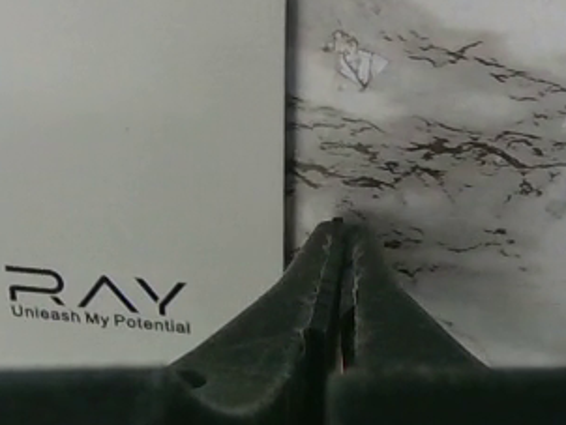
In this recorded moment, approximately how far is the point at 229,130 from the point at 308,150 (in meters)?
0.02

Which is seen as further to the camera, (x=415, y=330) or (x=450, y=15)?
(x=450, y=15)

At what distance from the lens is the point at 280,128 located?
0.470 feet

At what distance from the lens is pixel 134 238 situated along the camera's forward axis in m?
0.16

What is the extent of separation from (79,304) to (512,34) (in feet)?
0.37

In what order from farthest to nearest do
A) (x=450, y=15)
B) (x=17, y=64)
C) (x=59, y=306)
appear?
(x=59, y=306), (x=17, y=64), (x=450, y=15)

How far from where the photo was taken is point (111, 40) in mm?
144

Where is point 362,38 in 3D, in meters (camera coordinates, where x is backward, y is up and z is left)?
(-0.132, 0.032, -0.015)

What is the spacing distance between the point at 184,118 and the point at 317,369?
2.97 inches

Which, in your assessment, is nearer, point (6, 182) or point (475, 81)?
point (475, 81)

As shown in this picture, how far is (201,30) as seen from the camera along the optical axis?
0.454 ft

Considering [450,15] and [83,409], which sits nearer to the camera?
[83,409]

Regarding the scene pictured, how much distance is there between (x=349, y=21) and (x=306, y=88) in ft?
0.05

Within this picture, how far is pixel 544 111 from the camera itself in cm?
12.9

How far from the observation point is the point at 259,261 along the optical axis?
0.16 meters

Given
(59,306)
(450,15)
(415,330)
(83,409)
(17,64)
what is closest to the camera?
(83,409)

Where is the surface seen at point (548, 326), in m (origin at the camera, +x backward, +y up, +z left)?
(-0.148, -0.024, -0.055)

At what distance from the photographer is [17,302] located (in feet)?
0.59

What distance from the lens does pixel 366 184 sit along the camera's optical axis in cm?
14.5

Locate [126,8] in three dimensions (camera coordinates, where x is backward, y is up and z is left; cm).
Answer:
(-14.1, 3.9, 2.9)

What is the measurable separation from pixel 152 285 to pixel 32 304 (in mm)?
31

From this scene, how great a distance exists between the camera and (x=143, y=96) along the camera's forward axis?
14.8cm

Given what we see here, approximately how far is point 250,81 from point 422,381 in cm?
11.2
